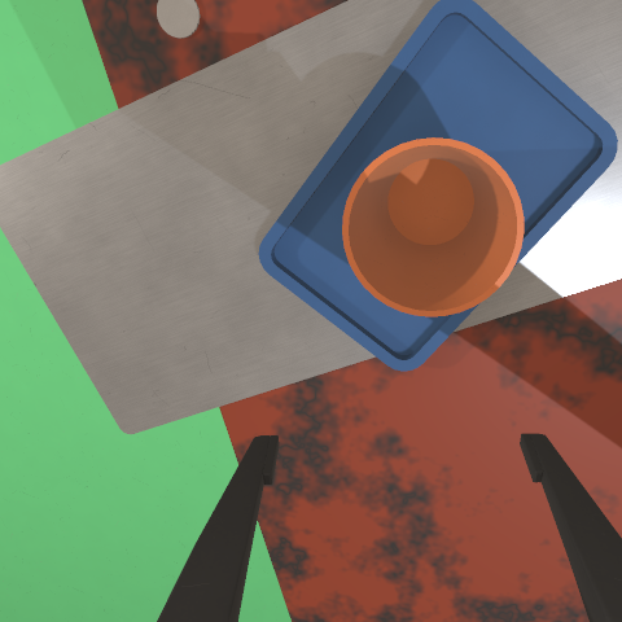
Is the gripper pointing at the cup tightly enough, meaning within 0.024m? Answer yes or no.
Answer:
No
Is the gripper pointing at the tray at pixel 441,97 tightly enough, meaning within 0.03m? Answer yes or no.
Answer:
No
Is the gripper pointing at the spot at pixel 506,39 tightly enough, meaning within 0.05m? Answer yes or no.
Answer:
No
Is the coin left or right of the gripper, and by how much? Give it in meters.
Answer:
0.115m to the left
